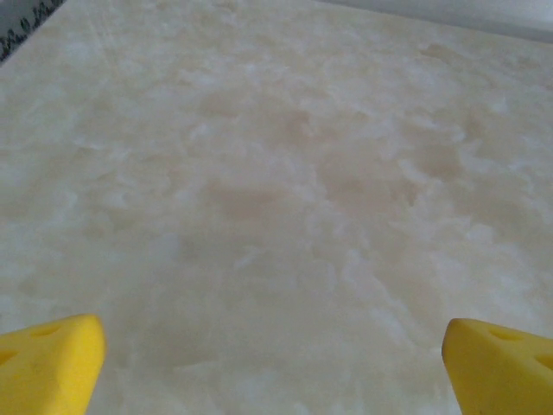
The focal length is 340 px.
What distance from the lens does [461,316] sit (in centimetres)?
19.2

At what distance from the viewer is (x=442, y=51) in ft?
1.09

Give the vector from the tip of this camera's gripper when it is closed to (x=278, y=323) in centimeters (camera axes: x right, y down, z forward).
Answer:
(0.3, 2.6, 8.8)

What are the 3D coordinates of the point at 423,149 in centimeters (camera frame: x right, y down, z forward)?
(11.7, -4.7, 25.9)

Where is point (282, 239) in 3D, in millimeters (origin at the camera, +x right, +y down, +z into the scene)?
(7, 18, 210)

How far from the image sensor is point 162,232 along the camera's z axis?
205 mm

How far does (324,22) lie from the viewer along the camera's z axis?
343 millimetres

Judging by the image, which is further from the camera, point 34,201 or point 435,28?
point 435,28

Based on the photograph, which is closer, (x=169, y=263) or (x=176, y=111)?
(x=169, y=263)

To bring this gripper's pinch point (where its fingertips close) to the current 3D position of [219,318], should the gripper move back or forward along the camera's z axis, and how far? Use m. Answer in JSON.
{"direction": "forward", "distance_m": 0.087}

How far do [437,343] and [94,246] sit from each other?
201mm

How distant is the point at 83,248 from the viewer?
7.71 inches

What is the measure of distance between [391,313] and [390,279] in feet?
0.07

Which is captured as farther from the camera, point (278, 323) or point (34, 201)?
point (34, 201)

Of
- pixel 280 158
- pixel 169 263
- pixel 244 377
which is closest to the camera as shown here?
pixel 244 377

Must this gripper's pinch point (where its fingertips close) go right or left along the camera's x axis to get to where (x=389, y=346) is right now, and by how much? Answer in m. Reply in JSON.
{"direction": "right", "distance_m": 0.063}

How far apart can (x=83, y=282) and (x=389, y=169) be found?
21.0 centimetres

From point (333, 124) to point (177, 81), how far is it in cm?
13.1

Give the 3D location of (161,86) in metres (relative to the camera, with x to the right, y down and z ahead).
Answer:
(-0.088, -0.100, 0.273)

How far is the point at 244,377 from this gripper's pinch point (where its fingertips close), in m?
0.09

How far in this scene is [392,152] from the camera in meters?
0.25

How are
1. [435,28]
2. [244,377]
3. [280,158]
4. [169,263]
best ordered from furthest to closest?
[435,28]
[280,158]
[169,263]
[244,377]

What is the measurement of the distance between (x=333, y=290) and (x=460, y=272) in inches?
3.22

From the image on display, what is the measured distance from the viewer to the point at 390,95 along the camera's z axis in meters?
0.29

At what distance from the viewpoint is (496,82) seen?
312mm

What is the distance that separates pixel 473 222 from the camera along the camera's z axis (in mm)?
227

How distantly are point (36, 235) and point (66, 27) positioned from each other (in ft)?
0.71
